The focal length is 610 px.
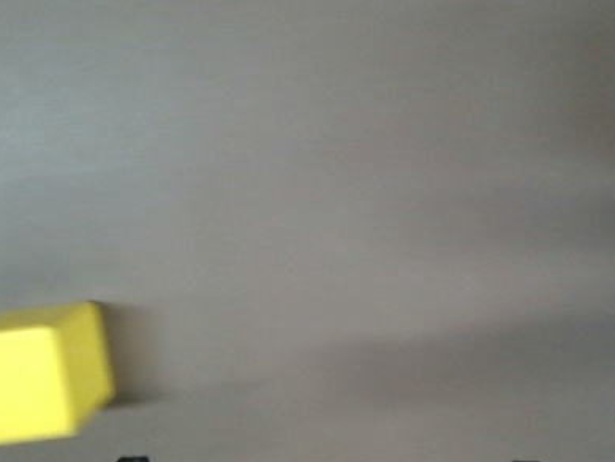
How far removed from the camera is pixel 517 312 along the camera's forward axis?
30.8cm

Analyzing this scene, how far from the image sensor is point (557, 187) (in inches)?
11.83

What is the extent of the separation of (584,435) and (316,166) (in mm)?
204

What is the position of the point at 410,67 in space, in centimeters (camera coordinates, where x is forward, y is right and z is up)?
(29.8, 5.1, 8.0)

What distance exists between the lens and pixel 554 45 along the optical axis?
293 mm

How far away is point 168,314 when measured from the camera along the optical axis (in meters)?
0.317

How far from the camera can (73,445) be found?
1.073 ft

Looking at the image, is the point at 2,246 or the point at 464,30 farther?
the point at 2,246

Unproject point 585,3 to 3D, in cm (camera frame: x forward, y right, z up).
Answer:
(29.0, 13.7, 11.2)

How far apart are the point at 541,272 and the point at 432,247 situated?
59 mm

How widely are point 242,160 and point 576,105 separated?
16.8 cm

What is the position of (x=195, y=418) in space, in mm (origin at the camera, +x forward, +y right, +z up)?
(322, -58, -98)

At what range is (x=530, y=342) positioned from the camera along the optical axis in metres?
0.310

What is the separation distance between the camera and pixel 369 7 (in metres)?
0.296

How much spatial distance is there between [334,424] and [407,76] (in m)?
0.182

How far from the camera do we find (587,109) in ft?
0.970

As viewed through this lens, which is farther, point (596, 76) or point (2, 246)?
point (2, 246)

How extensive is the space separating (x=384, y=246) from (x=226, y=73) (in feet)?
0.373

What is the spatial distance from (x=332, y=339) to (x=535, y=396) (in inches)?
4.45

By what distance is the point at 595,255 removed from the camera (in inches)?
11.94

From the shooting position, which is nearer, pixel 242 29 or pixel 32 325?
pixel 32 325
